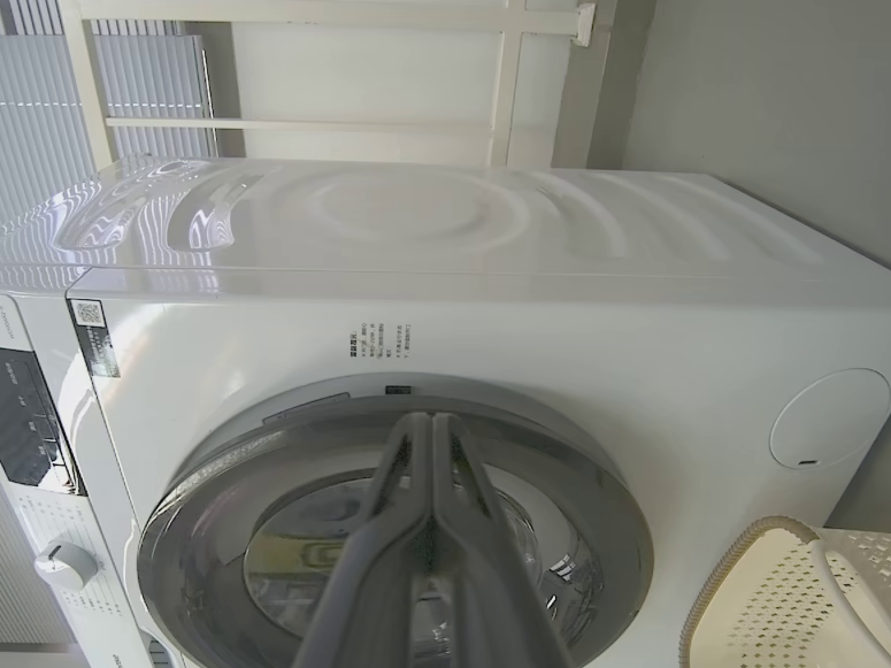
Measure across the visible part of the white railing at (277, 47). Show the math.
Real span ≈ 77.8 cm
Edges: (68, 47), (520, 47)
Span in the image = 520 - 68 = 452 px
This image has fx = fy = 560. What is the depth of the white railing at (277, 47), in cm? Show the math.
Distance from the camera = focal length · real span / span in the image = 560 · 77.8 / 452 = 96.4 cm
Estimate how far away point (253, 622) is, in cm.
53.4
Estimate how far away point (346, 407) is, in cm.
38.8
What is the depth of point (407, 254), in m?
0.443
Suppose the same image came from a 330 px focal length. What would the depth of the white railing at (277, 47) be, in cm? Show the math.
Distance from the camera = focal length · real span / span in the image = 330 · 77.8 / 452 = 56.8 cm
